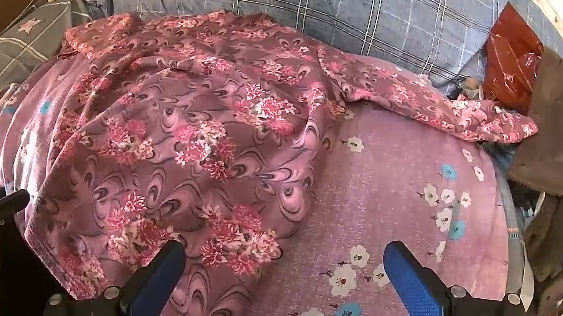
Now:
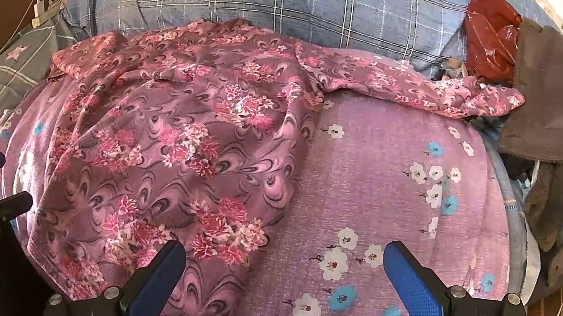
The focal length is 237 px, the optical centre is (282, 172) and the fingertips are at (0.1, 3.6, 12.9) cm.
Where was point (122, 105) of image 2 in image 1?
[135, 93]
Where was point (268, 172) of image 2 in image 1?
[286, 182]
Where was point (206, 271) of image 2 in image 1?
[214, 278]
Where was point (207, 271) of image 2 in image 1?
[215, 279]
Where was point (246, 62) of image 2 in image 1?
[267, 60]
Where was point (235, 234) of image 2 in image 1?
[247, 243]
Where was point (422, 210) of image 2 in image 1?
[431, 232]
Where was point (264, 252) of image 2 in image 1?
[276, 264]
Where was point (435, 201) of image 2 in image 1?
[444, 225]
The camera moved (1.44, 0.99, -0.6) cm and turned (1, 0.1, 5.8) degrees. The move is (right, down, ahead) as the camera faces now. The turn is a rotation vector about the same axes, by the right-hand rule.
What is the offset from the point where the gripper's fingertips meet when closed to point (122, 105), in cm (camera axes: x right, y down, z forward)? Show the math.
Match in image 1: (135, 93)
Lens distortion: too large to triangulate
Estimated depth ≈ 21.1 cm
Right of the camera ≈ -17.7 cm
Down from the camera ≈ -7.4 cm
Offset = (right, down, depth) - fingertips = (-17.7, -7.4, 21.1) - (0.1, 3.6, 12.9) = (-17.8, -11.0, 8.2) cm
Between the fingers? no
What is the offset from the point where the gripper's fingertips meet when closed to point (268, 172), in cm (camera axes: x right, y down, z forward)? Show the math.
Match in image 1: (286, 182)
Lens distortion: small
Corrected for the turn = (286, 182) rotated by (-1, -0.1, -5.8) degrees = (287, 186)
Shift in x = 287 - 268 = 19 px
Pixels from centre = 287 - 282 = 5 px
Depth = (focal length * move right - pixels from centre * move ahead) / shift = (237 * 1.44 - 5 * (-0.6)) / 19 = (341.28 - (-3)) / 19 = 344.28 / 19 = 18.1 cm
Right of the camera = (x - centre x) * depth / focal length = (268 - 282) * 18.1 / 237 = -1.1 cm
Down from the camera = (y - centre y) * depth / focal length = (172 - 172) * 18.1 / 237 = 0.0 cm
Offset = (right, down, depth) - fingertips = (-1.1, 0.0, 18.1) - (0.1, 3.6, 12.9) = (-1.2, -3.6, 5.2) cm
Between the fingers? no
